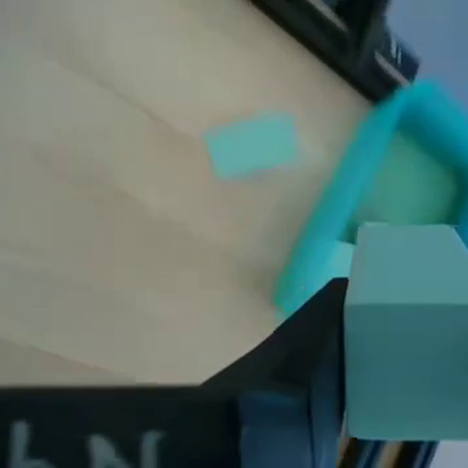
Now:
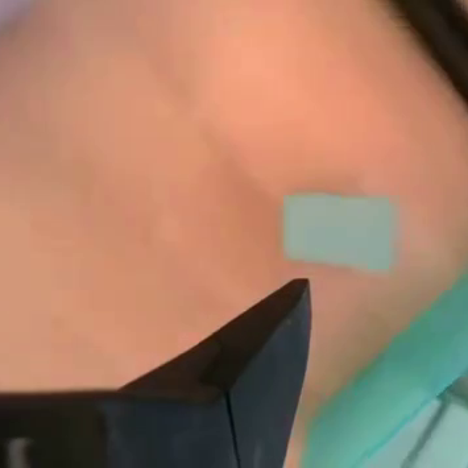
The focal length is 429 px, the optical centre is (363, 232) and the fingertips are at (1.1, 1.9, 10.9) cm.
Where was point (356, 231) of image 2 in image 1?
[263, 143]
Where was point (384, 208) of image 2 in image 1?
[277, 123]
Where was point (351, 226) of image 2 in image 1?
[258, 140]
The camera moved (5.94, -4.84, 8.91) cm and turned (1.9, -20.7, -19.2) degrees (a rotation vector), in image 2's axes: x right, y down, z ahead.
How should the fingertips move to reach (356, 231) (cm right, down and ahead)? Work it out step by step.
Match in image 1: (263, 143)
Lens distortion: small
Corrected for the turn = (263, 143) rotated by (-1.9, 20.7, 19.2) degrees = (449, 156)
Shift in x = 449 - 356 = 93 px
Pixels from centre = 449 - 363 = 86 px
Depth = (focal length * move right - pixels from centre * move ahead) / shift = (429 * 5.94 - 86 * 8.91) / 93 = (2548.26 - 766.26) / 93 = 1782 / 93 = 19.2 cm
Right of the camera = (x - centre x) * depth / focal length = (356 - 363) * 19.2 / 429 = -0.3 cm
Down from the camera = (y - centre y) * depth / focal length = (231 - 232) * 19.2 / 429 = 0.0 cm
Offset = (right, down, depth) - fingertips = (-0.3, 0.0, 19.2) - (1.1, 1.9, 10.9) = (-1.4, -1.9, 8.3) cm
Between the fingers? no
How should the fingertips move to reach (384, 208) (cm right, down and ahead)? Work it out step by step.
Match in image 1: (277, 123)
Lens distortion: small
Corrected for the turn = (277, 123) rotated by (-1.9, 20.7, 19.2) degrees = (469, 141)
Shift in x = 469 - 384 = 85 px
Pixels from centre = 469 - 363 = 106 px
Depth = (focal length * move right - pixels from centre * move ahead) / shift = (429 * 5.94 - 106 * 8.91) / 85 = (2548.26 - 944.46) / 85 = 1603.8 / 85 = 18.9 cm
Right of the camera = (x - centre x) * depth / focal length = (384 - 363) * 18.9 / 429 = 0.9 cm
Down from the camera = (y - centre y) * depth / focal length = (208 - 232) * 18.9 / 429 = -1.1 cm
Offset = (right, down, depth) - fingertips = (0.9, -1.1, 18.9) - (1.1, 1.9, 10.9) = (-0.2, -3.0, 8.0) cm
Between the fingers? no
